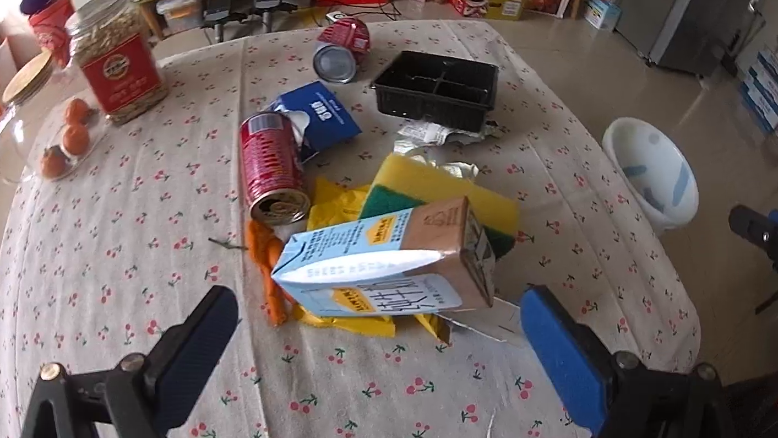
camera-to-blue pack @ column 326, row 122 distance	31 centimeters.
camera-to-yellow-green sponge @ column 402, row 184 distance	18 centimeters.
camera-to-red can @ column 277, row 199 distance	25 centimeters.
